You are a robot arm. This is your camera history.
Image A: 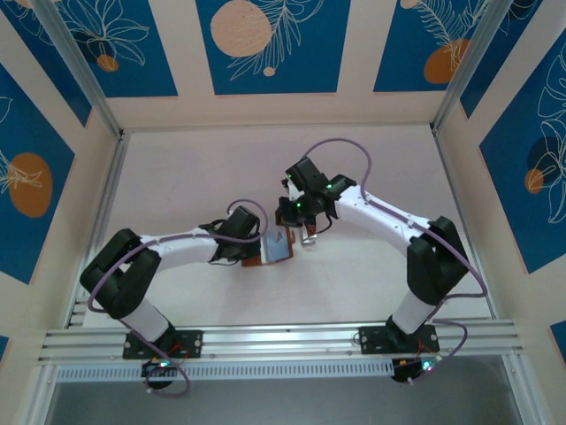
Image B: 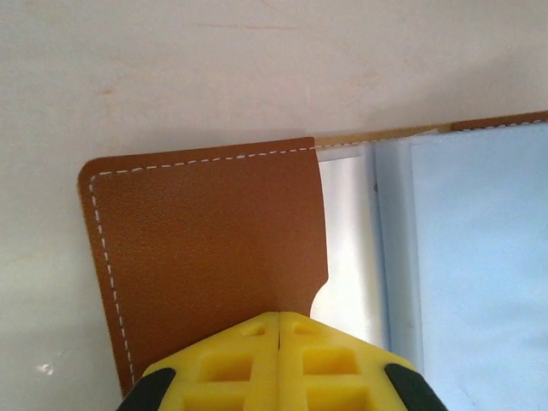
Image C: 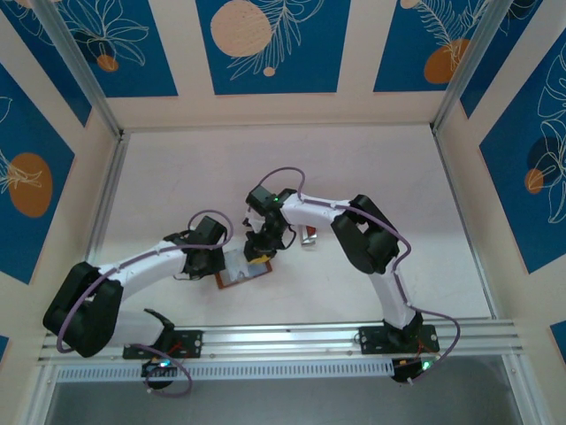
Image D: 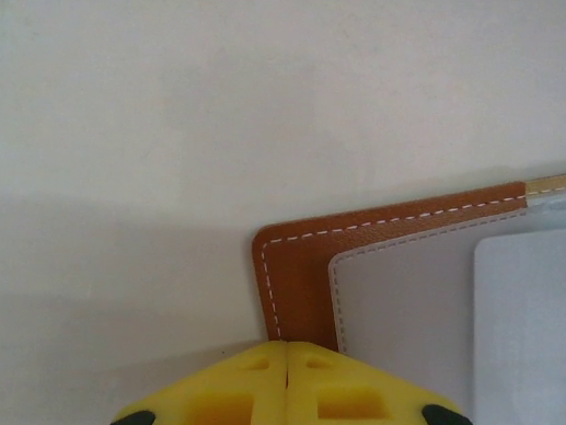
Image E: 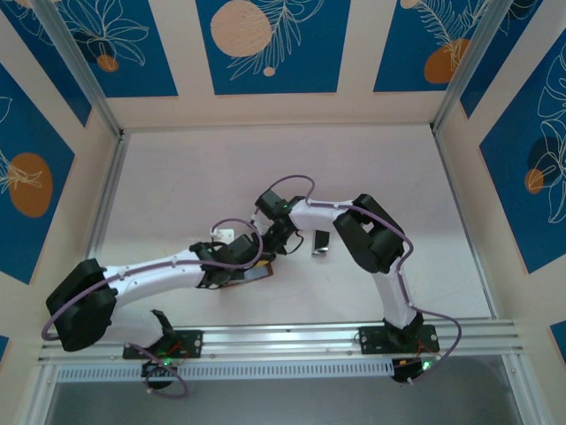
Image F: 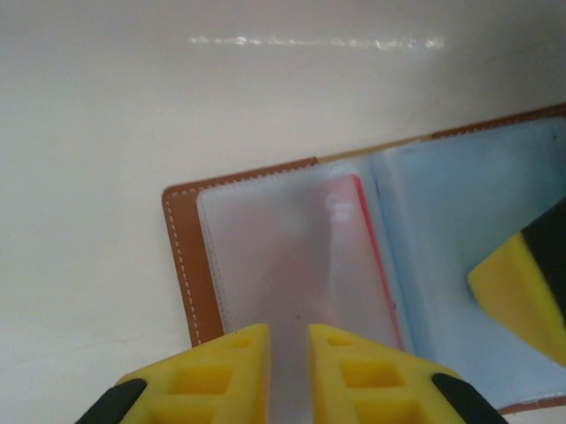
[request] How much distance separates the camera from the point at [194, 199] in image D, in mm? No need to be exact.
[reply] 84 mm.
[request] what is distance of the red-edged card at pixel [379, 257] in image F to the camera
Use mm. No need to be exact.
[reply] 129 mm.
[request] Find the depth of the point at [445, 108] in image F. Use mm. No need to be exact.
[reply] 130 mm.
